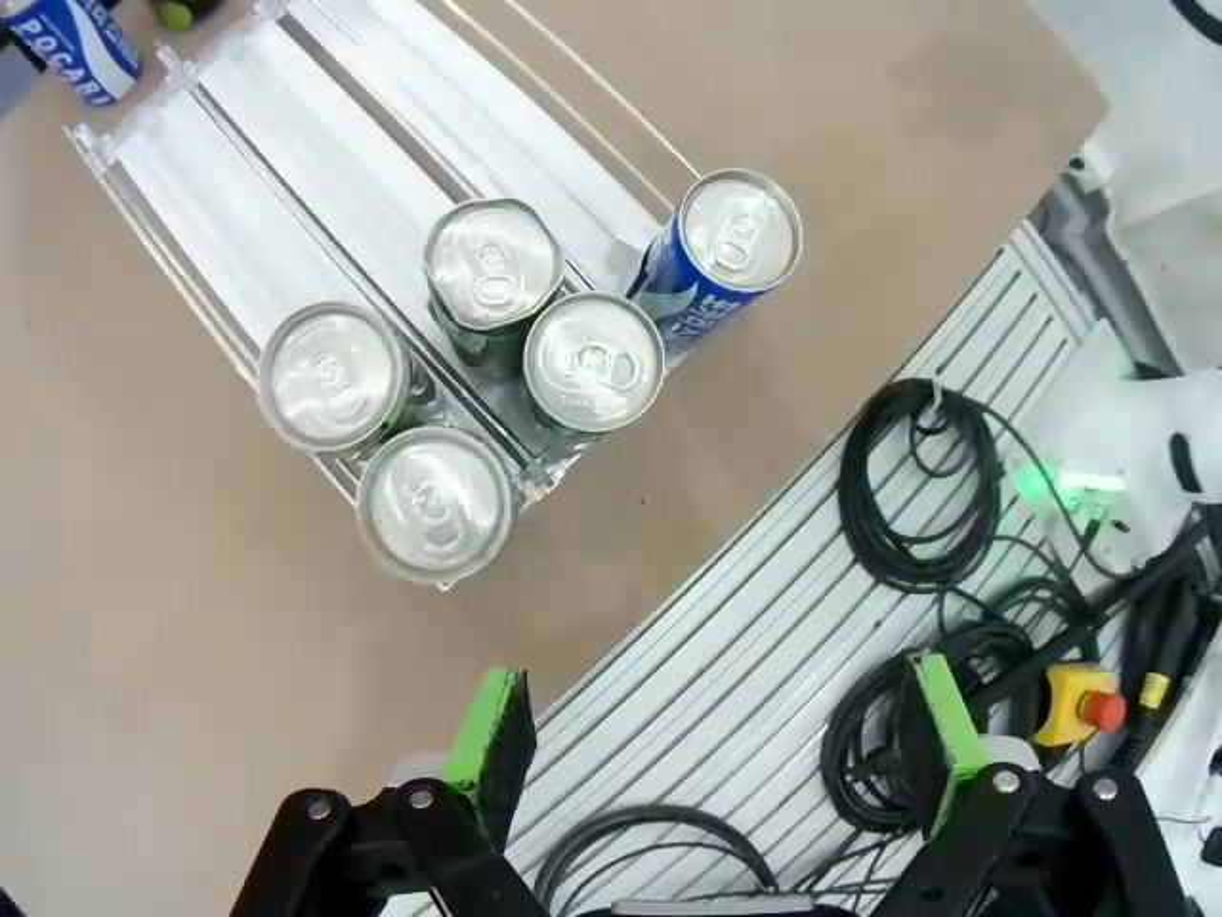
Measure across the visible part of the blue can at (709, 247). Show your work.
Real span ≈ 4.5 cm
Endpoints: (680, 207), (749, 300)
Span in the image = √((749 − 680)² + (300 − 207)²) = 116 px
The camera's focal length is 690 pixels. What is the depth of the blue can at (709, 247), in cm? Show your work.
Depth = focal length × real span / span in the image = 690 × 4.5 / 116 = 26.8 cm
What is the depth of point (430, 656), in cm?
37.1
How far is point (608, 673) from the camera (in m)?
0.530
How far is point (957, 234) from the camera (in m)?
0.430
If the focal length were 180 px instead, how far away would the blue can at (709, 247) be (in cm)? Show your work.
Depth = focal length × real span / span in the image = 180 × 4.5 / 116 = 7.0 cm
